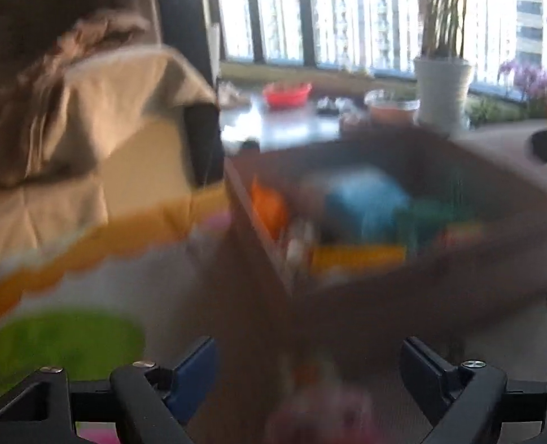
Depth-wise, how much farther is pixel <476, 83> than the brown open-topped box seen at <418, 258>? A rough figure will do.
70 in
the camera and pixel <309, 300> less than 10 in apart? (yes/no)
Yes
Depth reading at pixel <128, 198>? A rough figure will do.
35 in
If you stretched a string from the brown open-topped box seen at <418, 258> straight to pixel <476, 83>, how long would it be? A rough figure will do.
86 in
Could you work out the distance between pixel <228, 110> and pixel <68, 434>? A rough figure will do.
119 in
